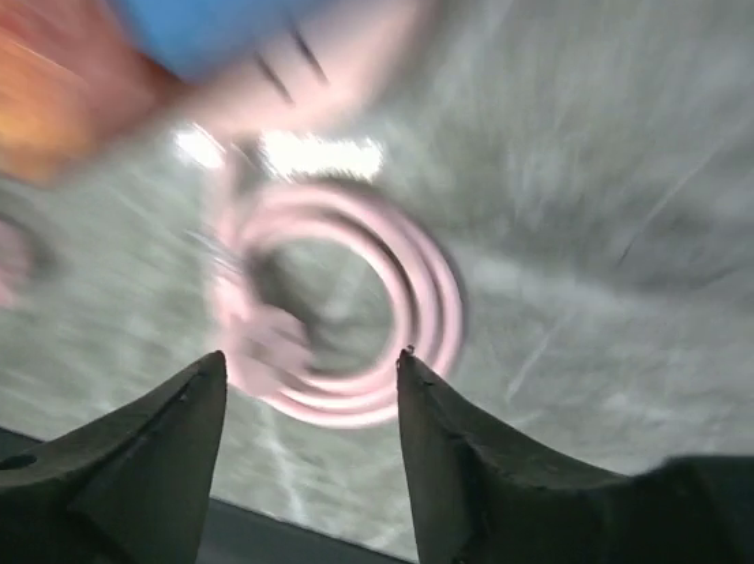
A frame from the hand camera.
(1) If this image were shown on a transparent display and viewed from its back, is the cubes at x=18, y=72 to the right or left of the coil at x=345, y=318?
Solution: Right
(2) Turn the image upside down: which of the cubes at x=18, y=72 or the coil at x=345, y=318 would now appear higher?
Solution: The coil
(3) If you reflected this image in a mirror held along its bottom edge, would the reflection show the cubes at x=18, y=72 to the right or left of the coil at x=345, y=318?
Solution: Left
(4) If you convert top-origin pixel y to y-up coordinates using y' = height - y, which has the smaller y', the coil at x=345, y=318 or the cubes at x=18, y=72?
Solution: The coil
